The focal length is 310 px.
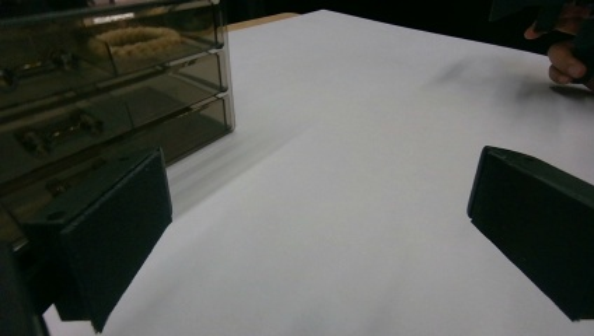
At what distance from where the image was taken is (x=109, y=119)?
0.17 metres

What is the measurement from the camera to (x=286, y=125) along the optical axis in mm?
279

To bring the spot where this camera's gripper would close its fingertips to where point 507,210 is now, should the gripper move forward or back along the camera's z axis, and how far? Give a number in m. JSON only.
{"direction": "back", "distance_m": 0.035}

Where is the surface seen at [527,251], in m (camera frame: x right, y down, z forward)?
(0.055, 0.020, 0.073)

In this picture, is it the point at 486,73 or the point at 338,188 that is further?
the point at 486,73

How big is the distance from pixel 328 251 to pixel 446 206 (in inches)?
3.57

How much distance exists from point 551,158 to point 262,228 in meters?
0.25

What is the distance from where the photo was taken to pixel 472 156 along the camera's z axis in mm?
252

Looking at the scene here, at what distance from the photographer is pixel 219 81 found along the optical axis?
22.9 centimetres

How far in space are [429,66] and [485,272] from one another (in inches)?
13.43

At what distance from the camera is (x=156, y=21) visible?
0.17 metres

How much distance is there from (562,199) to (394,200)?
0.466ft

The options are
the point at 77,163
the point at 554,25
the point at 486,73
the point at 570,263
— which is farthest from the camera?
the point at 486,73

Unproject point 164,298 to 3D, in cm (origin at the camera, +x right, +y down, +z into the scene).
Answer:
(-6.3, 6.2, 14.4)

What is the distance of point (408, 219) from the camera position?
193mm

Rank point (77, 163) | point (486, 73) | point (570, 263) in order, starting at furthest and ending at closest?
1. point (486, 73)
2. point (77, 163)
3. point (570, 263)

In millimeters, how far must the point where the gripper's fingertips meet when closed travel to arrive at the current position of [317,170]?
117

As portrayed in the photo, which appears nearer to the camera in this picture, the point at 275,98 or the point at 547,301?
the point at 547,301

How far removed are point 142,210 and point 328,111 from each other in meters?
0.25

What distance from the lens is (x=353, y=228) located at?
0.604 ft

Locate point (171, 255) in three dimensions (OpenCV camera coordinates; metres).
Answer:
(-0.068, 0.047, 0.163)

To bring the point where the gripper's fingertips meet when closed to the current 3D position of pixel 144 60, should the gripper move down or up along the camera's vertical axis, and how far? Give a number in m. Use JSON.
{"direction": "up", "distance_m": 0.065}

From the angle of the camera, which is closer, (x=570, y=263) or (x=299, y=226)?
(x=570, y=263)

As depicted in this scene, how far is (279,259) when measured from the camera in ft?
0.54

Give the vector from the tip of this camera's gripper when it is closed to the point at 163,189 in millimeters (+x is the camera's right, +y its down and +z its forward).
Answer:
(-48, 4, -24)

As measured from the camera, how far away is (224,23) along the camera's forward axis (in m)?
0.21

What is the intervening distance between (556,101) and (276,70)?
331 mm
